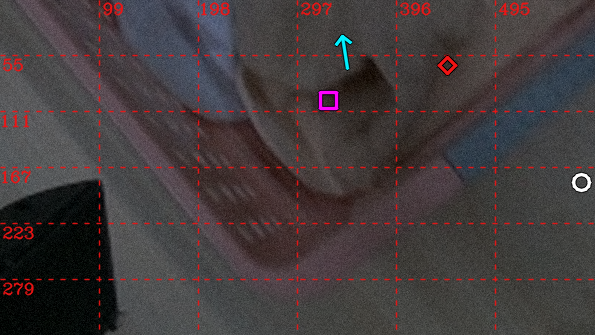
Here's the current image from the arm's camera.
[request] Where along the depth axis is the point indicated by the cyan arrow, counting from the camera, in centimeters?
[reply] 22.0
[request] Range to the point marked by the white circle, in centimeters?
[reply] 24.9
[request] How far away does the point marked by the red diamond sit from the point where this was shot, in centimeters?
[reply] 25.2
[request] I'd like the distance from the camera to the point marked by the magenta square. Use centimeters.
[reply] 24.6
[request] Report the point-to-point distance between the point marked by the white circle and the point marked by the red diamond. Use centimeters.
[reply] 7.3
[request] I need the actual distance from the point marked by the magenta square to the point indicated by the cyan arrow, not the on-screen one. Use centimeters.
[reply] 3.3
